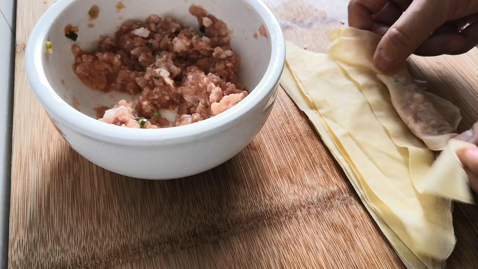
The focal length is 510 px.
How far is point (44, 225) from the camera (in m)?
0.270
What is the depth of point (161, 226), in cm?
27.4
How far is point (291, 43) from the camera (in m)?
0.366
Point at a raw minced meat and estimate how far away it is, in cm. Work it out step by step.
Location: (165, 71)
Endpoints: (76, 73), (238, 70)
Apparent size = sqrt((238 - 76)^2 + (73 - 70)^2) = 162 px
Actual size ≈ 9.8 cm
Distance = focal length * actual size / apparent size = 510 * 9.8 / 162 = 30.9 cm
